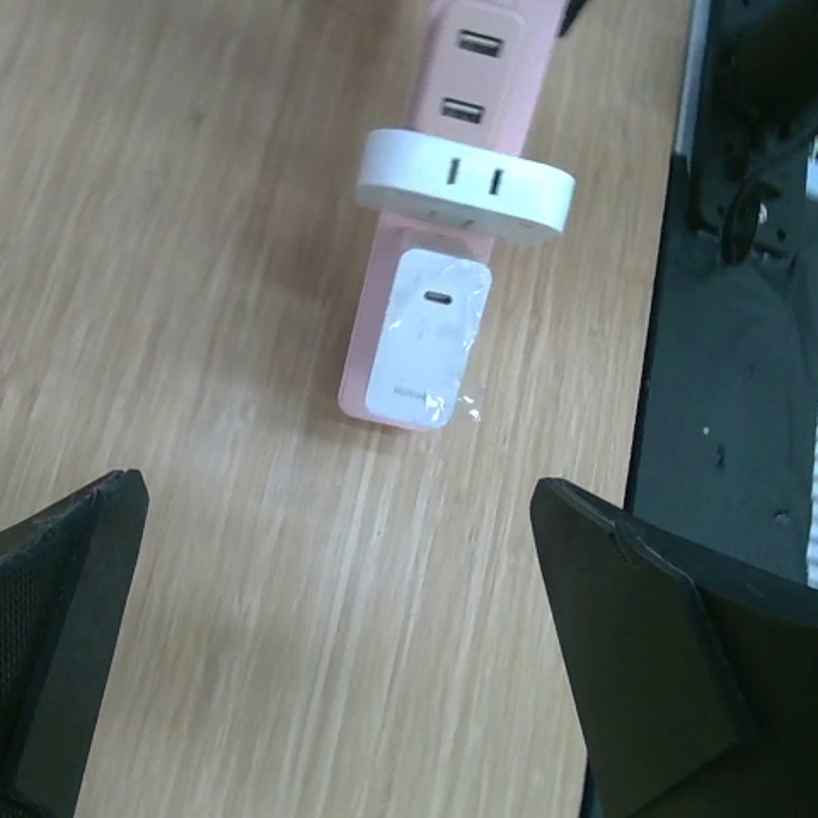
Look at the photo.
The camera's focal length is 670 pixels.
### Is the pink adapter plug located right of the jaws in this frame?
Yes

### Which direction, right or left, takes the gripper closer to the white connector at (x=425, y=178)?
Right

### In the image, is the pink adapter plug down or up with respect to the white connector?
Up

